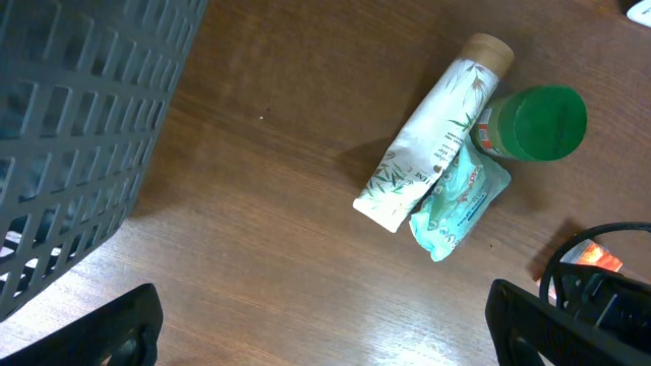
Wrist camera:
Question: Seen through the back of a slide of this image, which side holds the packet at (473, 181), left or right?
Answer: left

Question: Would the centre of the photo get closer to the packet at (473, 181) if the packet at (473, 181) were nudged slightly rightward?
Answer: no

Question: Which side of the grey basket at (94, 52) do I nudge, right or left, so it ends up farther from the middle of the image?
Answer: right

